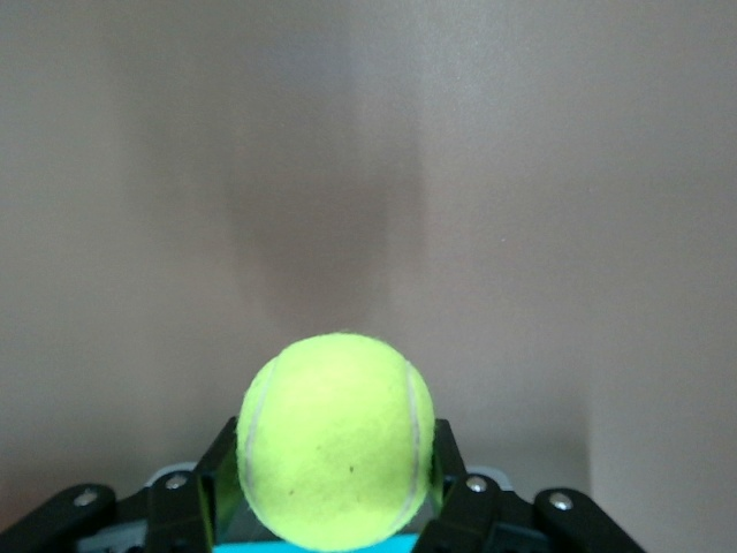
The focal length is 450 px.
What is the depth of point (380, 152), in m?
0.211
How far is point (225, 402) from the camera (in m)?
0.233
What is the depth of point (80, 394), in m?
0.233
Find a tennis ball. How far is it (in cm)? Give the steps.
Position in the image: (336, 421)
Endpoints: (237, 442), (431, 442)
Apparent span = 431 - 237 = 194 px
Real span ≈ 5.8 cm
Depth = focal length · real span / apparent span = 450 · 5.8 / 194 = 13.5 cm
